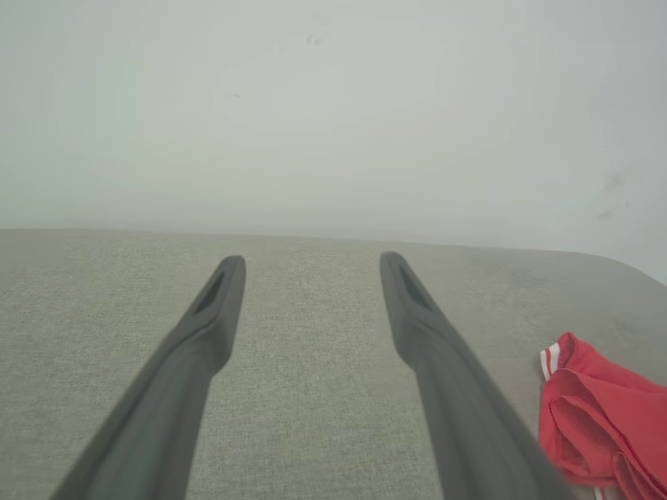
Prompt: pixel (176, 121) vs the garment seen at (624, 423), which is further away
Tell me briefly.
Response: Pixel (176, 121), I'd say.

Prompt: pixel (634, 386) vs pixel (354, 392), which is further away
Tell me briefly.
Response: Pixel (634, 386), I'd say.

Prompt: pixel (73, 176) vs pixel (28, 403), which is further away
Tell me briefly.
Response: Pixel (73, 176), I'd say.

